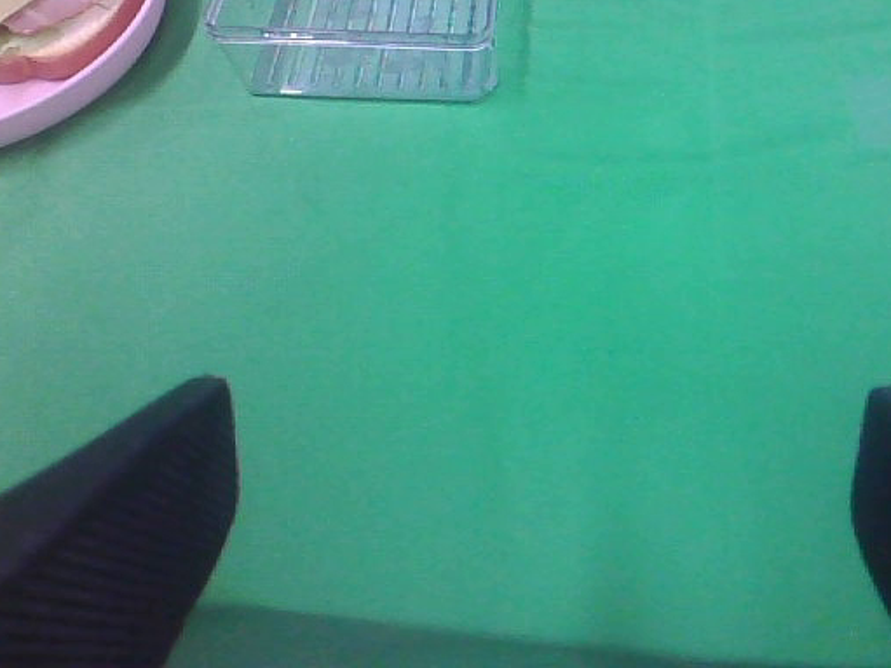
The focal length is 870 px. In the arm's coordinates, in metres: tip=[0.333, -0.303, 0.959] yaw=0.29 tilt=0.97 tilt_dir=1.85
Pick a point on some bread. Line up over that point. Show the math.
Bread: pixel (54, 53)
Going straight down, the gripper lands at: (521, 666)
Gap right in the picture ~ -0.226 m
Gap up in the picture ~ 0.260 m
Picture right, in the arm's axes = (cos(yaw), sin(yaw)) = (cos(0.29), sin(0.29)) = (0.958, 0.286)
Picture up, in the arm's axes = (-sin(yaw), cos(yaw)) = (-0.286, 0.958)
Move = gap right * picture right + gap up * picture up = -0.226 * (0.958, 0.286) + 0.260 * (-0.286, 0.958) = (-0.291, 0.184) m
Goal = tip + move = (0.333, -0.303) + (-0.291, 0.184) = (0.042, -0.119) m
Distance to move = sqrt((-0.291)**2 + 0.184**2) = 0.344 m
Lined up before the move (within 0.02 m)? 0.344 >= 0.02, so no
